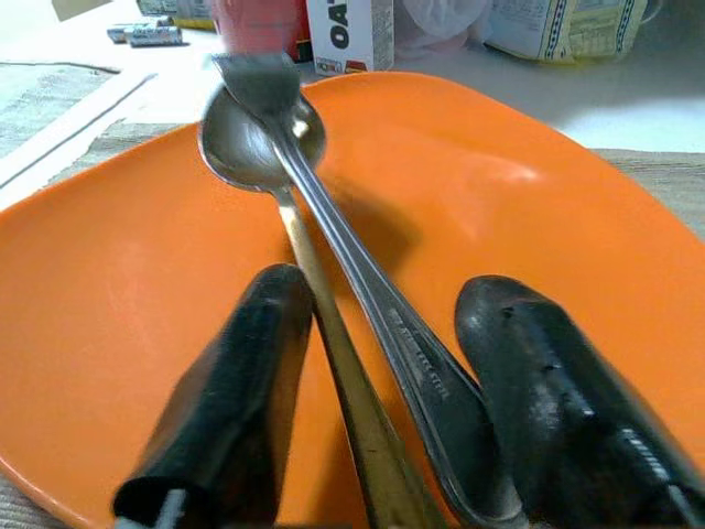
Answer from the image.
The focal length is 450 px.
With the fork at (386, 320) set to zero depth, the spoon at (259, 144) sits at 5.2 centimeters.
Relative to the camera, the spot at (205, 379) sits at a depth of 6.3 centimeters.
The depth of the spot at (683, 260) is 13.2 centimeters.
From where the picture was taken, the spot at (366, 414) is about 8.4 centimeters away.
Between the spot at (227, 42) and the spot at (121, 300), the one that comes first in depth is the spot at (121, 300).
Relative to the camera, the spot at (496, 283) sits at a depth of 9.4 centimeters.
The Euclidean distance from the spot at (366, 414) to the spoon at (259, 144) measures 10.1 centimeters.
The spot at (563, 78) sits 27.9 centimeters from the camera.
